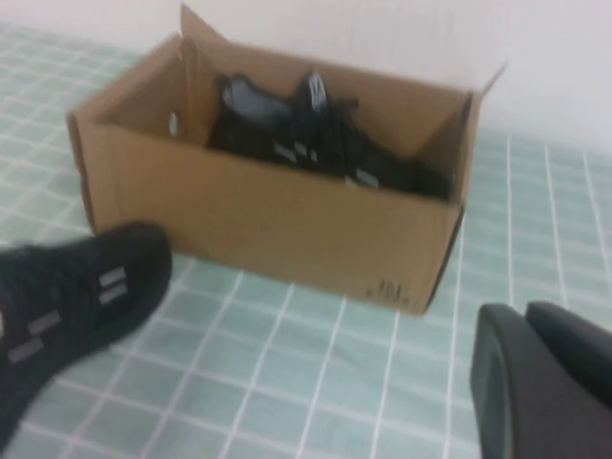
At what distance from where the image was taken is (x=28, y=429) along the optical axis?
37.2 cm

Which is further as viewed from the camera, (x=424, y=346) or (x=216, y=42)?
(x=216, y=42)

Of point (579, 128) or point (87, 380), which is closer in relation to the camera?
point (87, 380)

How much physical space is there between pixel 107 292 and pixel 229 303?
9.8 centimetres

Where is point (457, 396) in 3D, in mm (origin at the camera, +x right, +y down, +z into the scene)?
(110, 111, 418)

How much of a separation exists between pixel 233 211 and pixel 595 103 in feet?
1.584

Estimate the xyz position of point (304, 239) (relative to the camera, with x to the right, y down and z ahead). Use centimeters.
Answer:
(0.0, -0.2, 45.3)

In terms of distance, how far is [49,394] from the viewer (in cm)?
39.4

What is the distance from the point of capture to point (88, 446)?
36.6 centimetres

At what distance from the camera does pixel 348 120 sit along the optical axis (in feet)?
1.859

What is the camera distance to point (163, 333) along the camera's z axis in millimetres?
445

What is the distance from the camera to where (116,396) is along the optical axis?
1.301 ft

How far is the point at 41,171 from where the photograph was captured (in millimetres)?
609

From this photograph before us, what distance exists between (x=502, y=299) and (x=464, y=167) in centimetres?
13.9

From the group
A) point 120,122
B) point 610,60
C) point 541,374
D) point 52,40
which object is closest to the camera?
point 541,374

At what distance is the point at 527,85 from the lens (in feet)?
2.299

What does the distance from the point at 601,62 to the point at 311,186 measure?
0.441 m

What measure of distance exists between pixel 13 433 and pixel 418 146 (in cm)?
42.6

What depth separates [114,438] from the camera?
1.218 feet

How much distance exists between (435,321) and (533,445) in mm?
425

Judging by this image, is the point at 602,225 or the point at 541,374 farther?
the point at 602,225

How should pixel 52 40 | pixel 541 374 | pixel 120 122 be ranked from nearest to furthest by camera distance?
1. pixel 541 374
2. pixel 120 122
3. pixel 52 40

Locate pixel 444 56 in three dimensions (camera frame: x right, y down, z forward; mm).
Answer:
(170, -225, 708)
